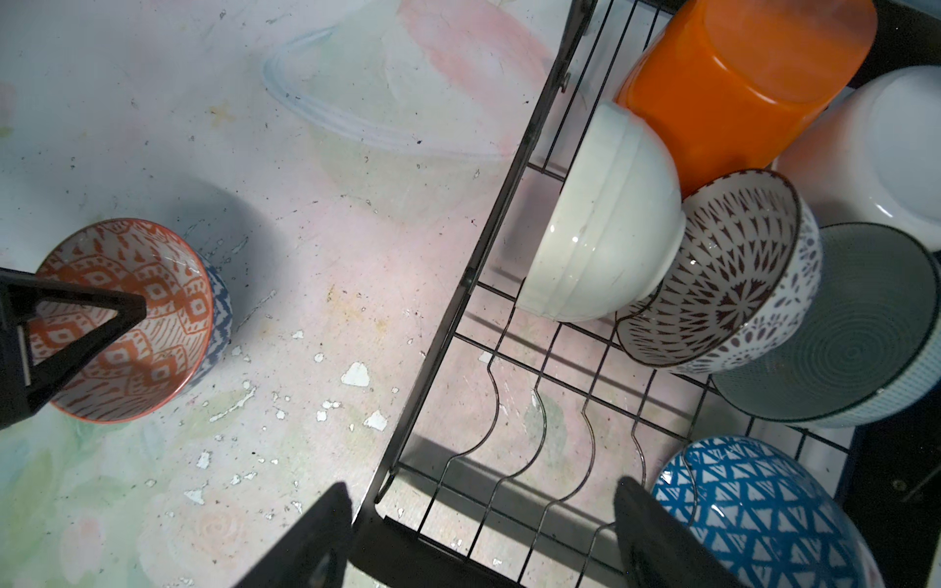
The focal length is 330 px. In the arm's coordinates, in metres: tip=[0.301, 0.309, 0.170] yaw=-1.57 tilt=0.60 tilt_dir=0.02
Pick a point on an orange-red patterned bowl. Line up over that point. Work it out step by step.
Orange-red patterned bowl: at (175, 328)
Spot straight below the gripper: (479, 407)
Error right in the image ≈ -0.212 m
Error up in the image ≈ 0.052 m
Image right, in the arm's axes = (cos(yaw), sin(yaw)) = (cos(-1.57), sin(-1.57)) = (0.001, -1.000)
Image up, in the arm's axes = (-sin(yaw), cos(yaw)) = (1.000, 0.001)
Move = error right × image right + error up × image up = -0.212 × (0.001, -1.000) + 0.052 × (1.000, 0.001) = (0.052, 0.212) m
Goal = tip + move = (0.301, 0.309) + (0.052, 0.212) = (0.353, 0.521) m
Distance to move = √(0.052² + 0.212²) = 0.218 m
Lined up already (within 0.02 m)? 0.218 ≥ 0.02, so no
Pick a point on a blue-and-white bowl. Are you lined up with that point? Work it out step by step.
Blue-and-white bowl: at (754, 508)
Spot straight below the gripper: (479, 407)
Error right in the image ≈ 0.157 m
Error up in the image ≈ -0.043 m
Image right, in the arm's axes = (cos(yaw), sin(yaw)) = (cos(-1.57), sin(-1.57)) = (0.001, -1.000)
Image up, in the arm's axes = (-sin(yaw), cos(yaw)) = (1.000, 0.001)
Move = error right × image right + error up × image up = 0.157 × (0.001, -1.000) + (-0.043) × (1.000, 0.001) = (-0.043, -0.157) m
Goal = tip + move = (0.301, 0.309) + (-0.043, -0.157) = (0.258, 0.152) m
Distance to move = √((-0.043)² + (-0.157)²) = 0.163 m
Lined up (within 0.02 m)? 0.163 ≥ 0.02, so no
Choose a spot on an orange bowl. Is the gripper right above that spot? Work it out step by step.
Orange bowl: at (738, 86)
Spot straight below the gripper: (479, 407)
Error right in the image ≈ 0.133 m
Error up in the image ≈ 0.166 m
Image right, in the arm's axes = (cos(yaw), sin(yaw)) = (cos(-1.57), sin(-1.57)) = (0.001, -1.000)
Image up, in the arm's axes = (-sin(yaw), cos(yaw)) = (1.000, 0.001)
Move = error right × image right + error up × image up = 0.133 × (0.001, -1.000) + 0.166 × (1.000, 0.001) = (0.166, -0.133) m
Goal = tip + move = (0.301, 0.309) + (0.166, -0.133) = (0.467, 0.176) m
Distance to move = √(0.166² + (-0.133)²) = 0.213 m
Lined up (within 0.02 m)? 0.213 ≥ 0.02, so no
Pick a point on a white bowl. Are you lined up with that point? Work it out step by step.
White bowl: at (596, 218)
Spot straight below the gripper: (479, 407)
Error right in the image ≈ 0.052 m
Error up in the image ≈ 0.093 m
Image right, in the arm's axes = (cos(yaw), sin(yaw)) = (cos(-1.57), sin(-1.57)) = (0.001, -1.000)
Image up, in the arm's axes = (-sin(yaw), cos(yaw)) = (1.000, 0.001)
Move = error right × image right + error up × image up = 0.052 × (0.001, -1.000) + 0.093 × (1.000, 0.001) = (0.093, -0.052) m
Goal = tip + move = (0.301, 0.309) + (0.093, -0.052) = (0.394, 0.257) m
Distance to move = √(0.093² + (-0.052)²) = 0.107 m
Lined up (within 0.02 m)? 0.107 ≥ 0.02, so no
